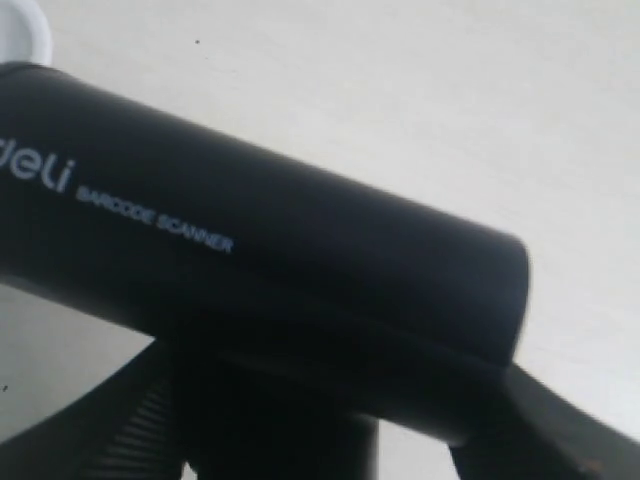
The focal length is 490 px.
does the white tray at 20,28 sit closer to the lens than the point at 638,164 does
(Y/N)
Y.
